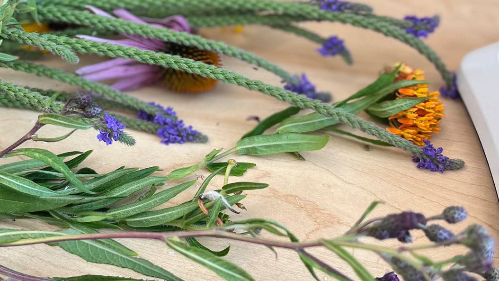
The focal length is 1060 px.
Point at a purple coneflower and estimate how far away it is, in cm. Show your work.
Pixel: (150, 72)
Edges: (81, 37), (218, 65)
Apparent span = √((218 - 81)² + (65 - 37)²) = 140 px
Real span ≈ 8.2 cm
Depth = focal length × real span / apparent span = 1060 × 8.2 / 140 = 62.1 cm
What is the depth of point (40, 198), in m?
0.52
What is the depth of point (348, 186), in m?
0.57
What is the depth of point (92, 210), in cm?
53.4
